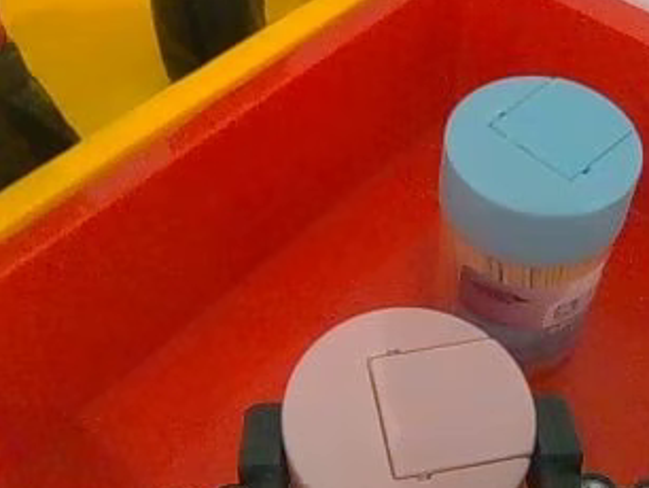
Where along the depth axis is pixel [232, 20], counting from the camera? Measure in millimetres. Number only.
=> 307
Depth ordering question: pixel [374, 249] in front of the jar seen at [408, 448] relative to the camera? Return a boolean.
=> false
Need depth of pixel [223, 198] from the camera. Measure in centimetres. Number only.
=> 24.8
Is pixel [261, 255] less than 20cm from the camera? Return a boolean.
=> false
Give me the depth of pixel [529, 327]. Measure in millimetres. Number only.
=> 225
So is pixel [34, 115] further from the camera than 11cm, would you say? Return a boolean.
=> true
